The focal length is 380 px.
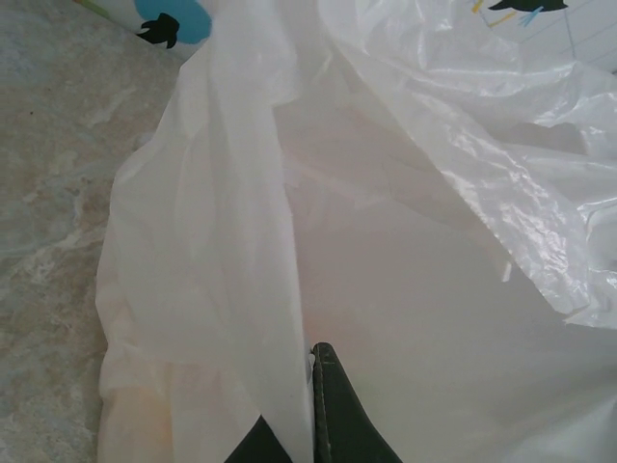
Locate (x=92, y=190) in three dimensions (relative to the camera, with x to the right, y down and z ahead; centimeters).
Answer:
(-17.5, -3.5, 30.5)

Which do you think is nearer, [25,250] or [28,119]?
[25,250]

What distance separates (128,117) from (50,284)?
0.574ft

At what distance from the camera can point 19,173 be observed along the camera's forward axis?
0.881 ft

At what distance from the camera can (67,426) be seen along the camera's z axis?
240 millimetres

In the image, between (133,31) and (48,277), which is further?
(133,31)

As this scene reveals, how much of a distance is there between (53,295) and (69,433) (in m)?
0.090

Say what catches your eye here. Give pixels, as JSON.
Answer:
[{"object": "plastic bag", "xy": [405, 241]}]

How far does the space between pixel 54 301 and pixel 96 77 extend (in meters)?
0.210

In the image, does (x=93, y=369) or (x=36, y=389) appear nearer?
(x=36, y=389)

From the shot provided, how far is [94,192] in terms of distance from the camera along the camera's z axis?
306mm

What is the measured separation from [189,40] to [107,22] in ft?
0.311

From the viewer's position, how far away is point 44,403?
23.5 centimetres

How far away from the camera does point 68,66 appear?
0.328 metres

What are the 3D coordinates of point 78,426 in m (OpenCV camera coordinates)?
(-0.149, 0.126, 0.243)

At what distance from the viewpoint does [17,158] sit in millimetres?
271

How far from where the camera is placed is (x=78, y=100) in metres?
0.323

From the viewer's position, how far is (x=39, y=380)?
23.6 cm
